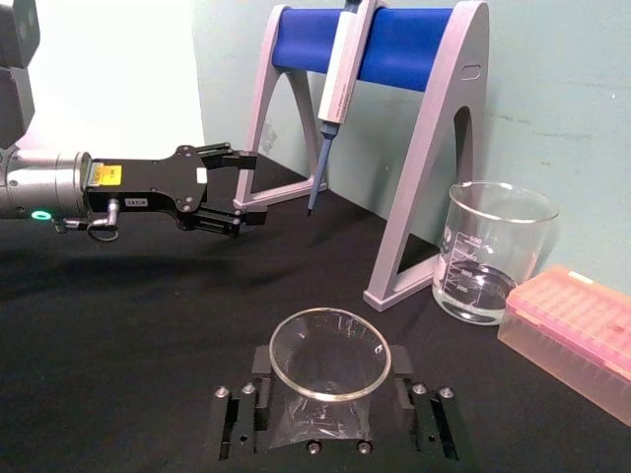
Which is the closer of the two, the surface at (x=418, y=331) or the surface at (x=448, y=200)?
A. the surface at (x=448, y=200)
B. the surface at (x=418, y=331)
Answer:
B. the surface at (x=418, y=331)
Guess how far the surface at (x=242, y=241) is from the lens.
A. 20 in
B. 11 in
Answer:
A. 20 in
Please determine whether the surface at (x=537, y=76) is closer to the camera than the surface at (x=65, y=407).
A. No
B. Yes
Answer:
A. No
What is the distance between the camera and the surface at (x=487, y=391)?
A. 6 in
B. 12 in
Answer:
B. 12 in
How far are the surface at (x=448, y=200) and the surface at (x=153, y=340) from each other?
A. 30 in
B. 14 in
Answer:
B. 14 in
